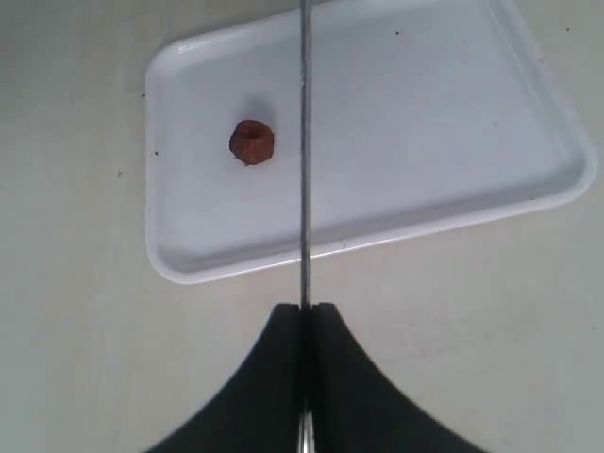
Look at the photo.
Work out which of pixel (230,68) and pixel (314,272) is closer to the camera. pixel (314,272)
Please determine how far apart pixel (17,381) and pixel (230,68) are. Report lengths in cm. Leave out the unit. 24.2
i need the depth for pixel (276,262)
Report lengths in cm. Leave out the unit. 26.3
